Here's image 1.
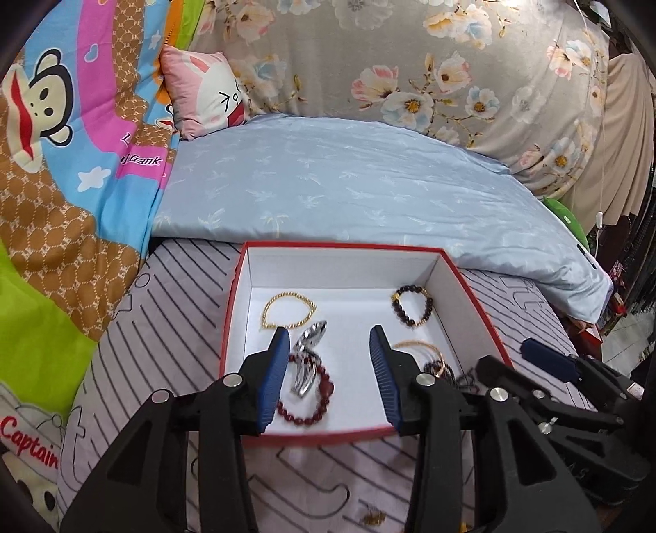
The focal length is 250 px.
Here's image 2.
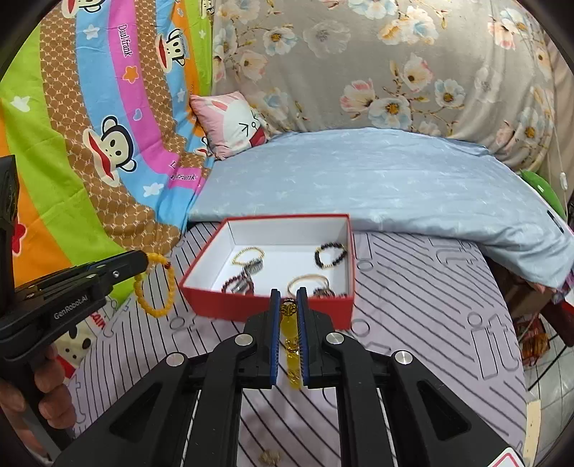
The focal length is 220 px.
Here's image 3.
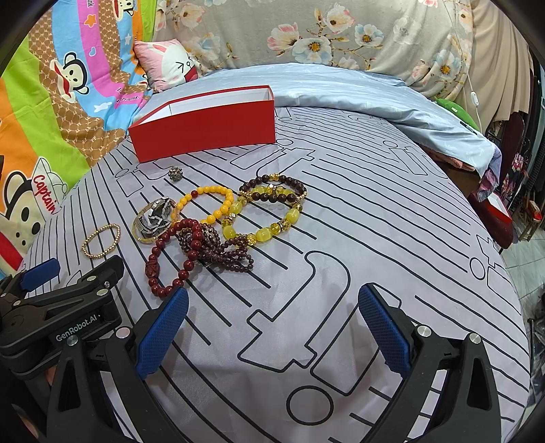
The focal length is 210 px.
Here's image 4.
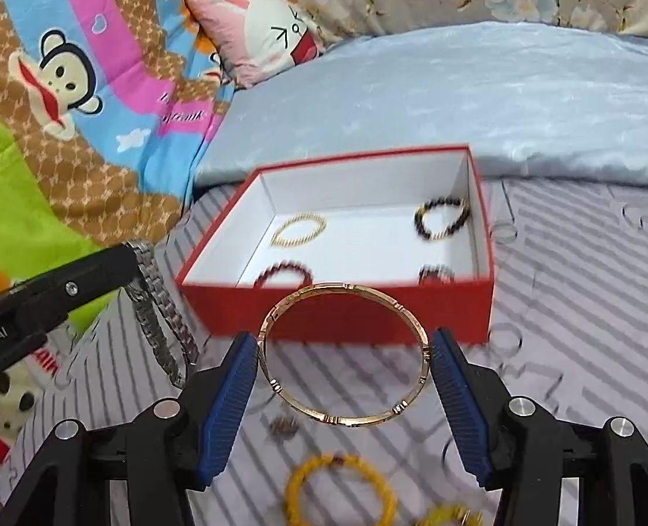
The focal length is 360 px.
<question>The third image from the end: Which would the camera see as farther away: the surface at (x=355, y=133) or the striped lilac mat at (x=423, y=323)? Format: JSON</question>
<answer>{"result": "surface at (x=355, y=133)"}</answer>
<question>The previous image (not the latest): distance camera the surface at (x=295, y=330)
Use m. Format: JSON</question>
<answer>{"result_m": 0.117}</answer>
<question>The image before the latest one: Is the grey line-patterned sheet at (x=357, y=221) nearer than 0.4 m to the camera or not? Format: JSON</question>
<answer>{"result": true}</answer>
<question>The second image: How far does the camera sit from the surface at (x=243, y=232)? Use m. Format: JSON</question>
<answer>{"result_m": 0.423}</answer>
